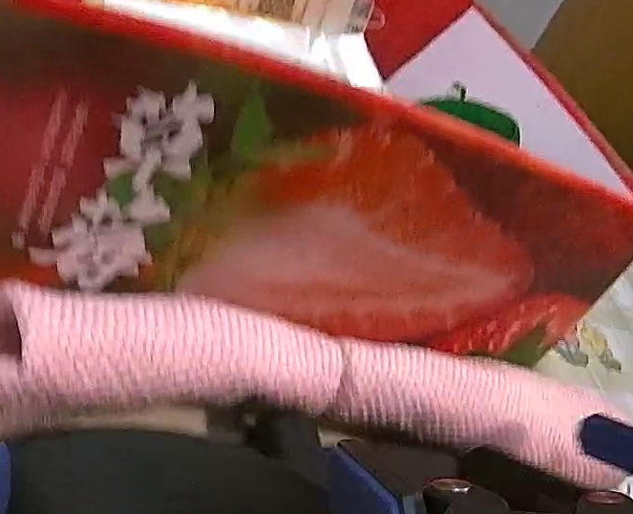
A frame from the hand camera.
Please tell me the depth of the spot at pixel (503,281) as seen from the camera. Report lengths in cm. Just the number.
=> 31.1
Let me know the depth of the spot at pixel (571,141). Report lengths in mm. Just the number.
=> 375
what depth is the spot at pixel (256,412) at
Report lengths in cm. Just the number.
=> 24.9
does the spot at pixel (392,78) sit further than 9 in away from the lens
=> Yes
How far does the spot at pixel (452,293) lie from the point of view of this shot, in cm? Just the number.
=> 30.9
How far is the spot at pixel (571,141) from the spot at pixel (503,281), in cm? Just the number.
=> 11.3
